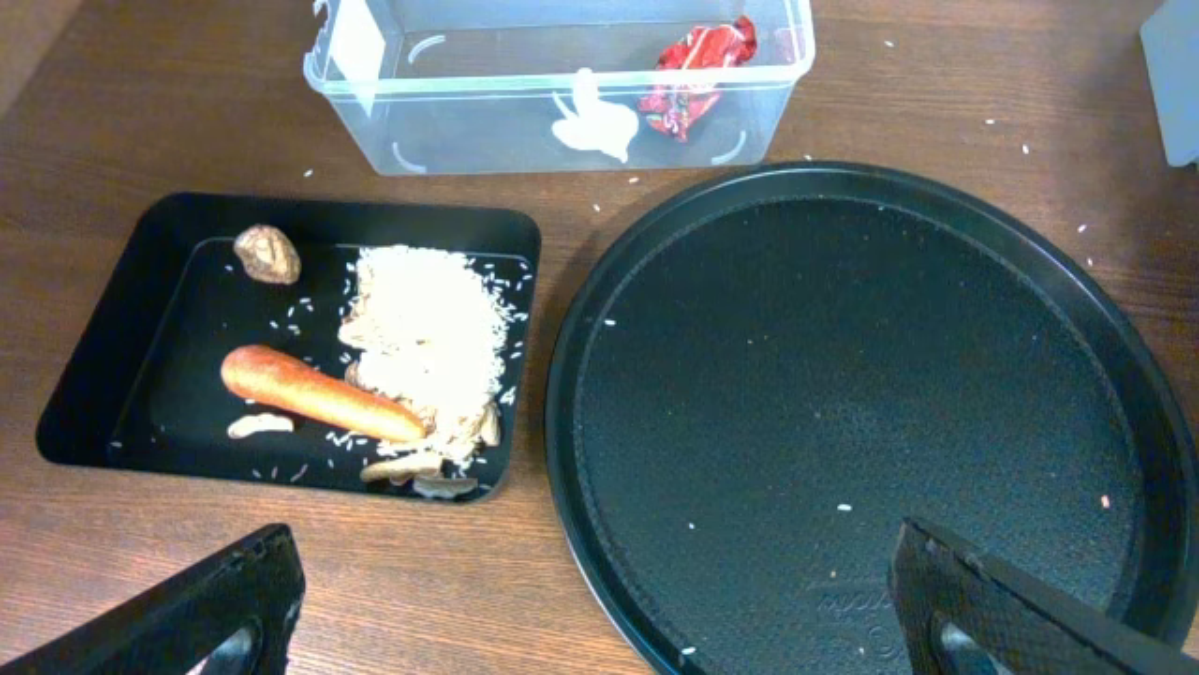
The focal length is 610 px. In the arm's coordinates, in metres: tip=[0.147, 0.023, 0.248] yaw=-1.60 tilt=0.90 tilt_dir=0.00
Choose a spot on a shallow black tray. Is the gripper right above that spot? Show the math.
Shallow black tray: pixel (143, 409)
Where the gripper would land: (610, 604)
Offset right in the image ≈ -0.296 m
Offset up in the image ≈ 0.109 m
Image right, in the arm's axes = (cos(yaw), sin(yaw)) = (cos(-1.60), sin(-1.60)) = (-0.029, -1.000)
Image up, in the arm's axes = (-sin(yaw), cos(yaw)) = (1.000, -0.029)
Move = offset right · image right + offset up · image up = -0.296 · (-0.029, -1.000) + 0.109 · (1.000, -0.029) = (0.118, 0.293) m
Goal = tip + move = (0.147, 0.023) + (0.118, 0.293) = (0.265, 0.316) m
Length of the move = √(0.118² + 0.293²) = 0.316 m
Lined up (within 0.02 m)? 0.316 ≥ 0.02, so no
